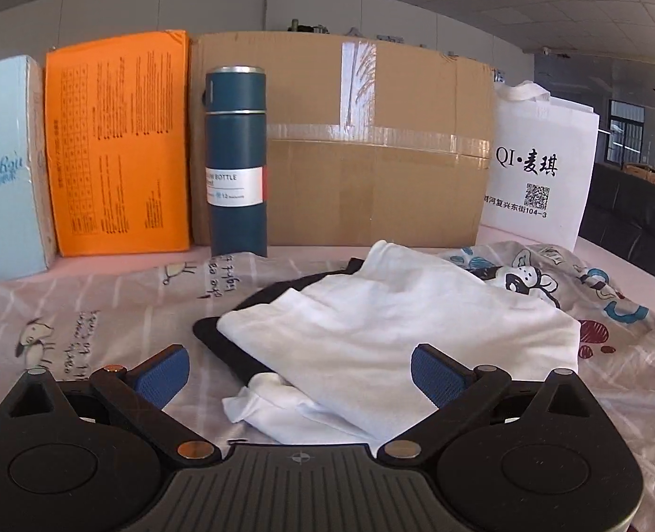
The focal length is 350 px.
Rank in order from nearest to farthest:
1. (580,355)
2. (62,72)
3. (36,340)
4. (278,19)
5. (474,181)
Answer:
(36,340), (580,355), (62,72), (474,181), (278,19)

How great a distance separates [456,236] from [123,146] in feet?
1.52

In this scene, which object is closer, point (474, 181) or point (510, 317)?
point (510, 317)

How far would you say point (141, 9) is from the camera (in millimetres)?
2599

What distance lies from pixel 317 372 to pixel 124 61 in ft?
1.30

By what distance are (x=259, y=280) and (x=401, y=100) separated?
0.928ft

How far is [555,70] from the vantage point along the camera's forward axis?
4.13m

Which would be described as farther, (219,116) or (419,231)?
(419,231)

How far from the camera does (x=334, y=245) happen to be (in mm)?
471

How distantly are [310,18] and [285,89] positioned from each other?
12.794 ft

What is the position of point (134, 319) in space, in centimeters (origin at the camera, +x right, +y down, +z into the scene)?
(-14.0, 4.0, 22.7)

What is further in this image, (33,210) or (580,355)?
(33,210)

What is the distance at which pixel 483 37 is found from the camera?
4.04m

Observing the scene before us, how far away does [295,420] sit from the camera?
17.2 cm

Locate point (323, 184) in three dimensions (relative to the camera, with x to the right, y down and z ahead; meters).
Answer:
(-0.004, -0.101, 0.433)

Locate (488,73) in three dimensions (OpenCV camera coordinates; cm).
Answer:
(23.1, -26.6, 40.2)

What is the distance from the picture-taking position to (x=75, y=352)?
19.7cm

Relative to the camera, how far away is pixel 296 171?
42.1 cm

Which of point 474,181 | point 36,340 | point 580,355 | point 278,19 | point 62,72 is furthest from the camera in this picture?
point 278,19

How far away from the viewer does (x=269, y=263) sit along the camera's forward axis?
353 mm

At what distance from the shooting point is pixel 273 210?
0.44 meters

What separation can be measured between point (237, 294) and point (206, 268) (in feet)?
0.22

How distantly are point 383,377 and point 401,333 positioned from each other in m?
0.06
